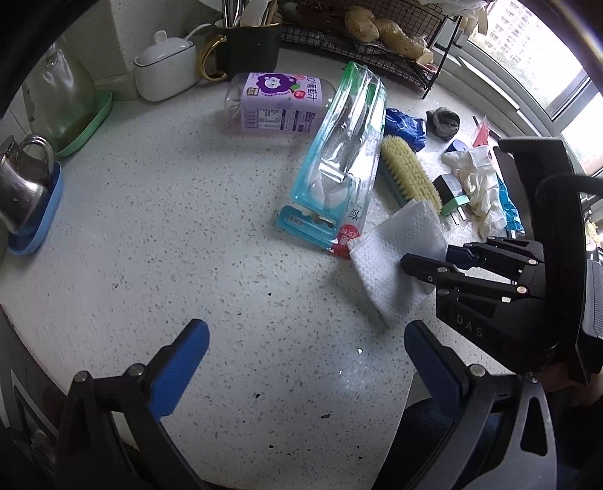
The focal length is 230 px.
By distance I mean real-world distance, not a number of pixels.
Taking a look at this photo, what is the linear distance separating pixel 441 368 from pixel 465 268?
11.6 centimetres

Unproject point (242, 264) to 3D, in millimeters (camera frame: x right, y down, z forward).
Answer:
(-48, 9, 175)

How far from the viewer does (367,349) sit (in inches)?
6.61

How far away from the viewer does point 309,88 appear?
18.0 cm

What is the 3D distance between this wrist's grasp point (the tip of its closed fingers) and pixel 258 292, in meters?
0.053

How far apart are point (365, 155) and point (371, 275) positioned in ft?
0.363

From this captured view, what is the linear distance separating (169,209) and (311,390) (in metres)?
0.191

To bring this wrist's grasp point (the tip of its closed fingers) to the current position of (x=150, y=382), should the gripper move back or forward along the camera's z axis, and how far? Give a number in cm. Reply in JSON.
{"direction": "back", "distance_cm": 7.5}

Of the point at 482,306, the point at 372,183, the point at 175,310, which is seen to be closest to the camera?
the point at 482,306

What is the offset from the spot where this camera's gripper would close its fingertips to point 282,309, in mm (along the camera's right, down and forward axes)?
(-16, 8, 39)

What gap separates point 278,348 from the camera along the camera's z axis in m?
0.158

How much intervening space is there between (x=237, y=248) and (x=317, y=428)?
15.8 centimetres

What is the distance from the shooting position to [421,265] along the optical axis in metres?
0.160

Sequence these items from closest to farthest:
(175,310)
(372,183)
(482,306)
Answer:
(482,306) < (175,310) < (372,183)

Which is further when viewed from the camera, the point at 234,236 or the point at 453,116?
the point at 453,116

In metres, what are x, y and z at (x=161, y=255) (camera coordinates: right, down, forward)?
(-0.117, 0.002, 0.163)

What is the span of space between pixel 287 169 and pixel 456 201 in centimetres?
18.0

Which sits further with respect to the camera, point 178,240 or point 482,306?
point 178,240

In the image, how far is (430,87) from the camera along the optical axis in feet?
0.941

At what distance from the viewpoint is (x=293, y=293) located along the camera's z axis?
17.5 cm

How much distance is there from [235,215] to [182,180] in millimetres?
69

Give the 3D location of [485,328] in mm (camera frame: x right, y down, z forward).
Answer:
(92, 39, 86)

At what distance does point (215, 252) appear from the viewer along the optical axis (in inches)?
6.85

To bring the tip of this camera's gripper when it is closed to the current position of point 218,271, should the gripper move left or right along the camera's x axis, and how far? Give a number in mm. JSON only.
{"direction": "left", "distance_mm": 66}

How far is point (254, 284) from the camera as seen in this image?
6.77 inches

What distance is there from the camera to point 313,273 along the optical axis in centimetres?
18.3
